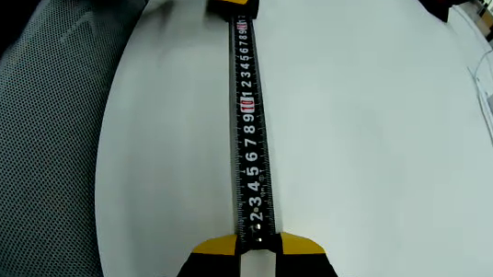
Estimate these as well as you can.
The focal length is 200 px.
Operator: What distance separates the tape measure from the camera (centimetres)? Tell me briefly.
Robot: Roughly 11.9 centimetres from the viewpoint.
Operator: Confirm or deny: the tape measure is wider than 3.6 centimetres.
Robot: No
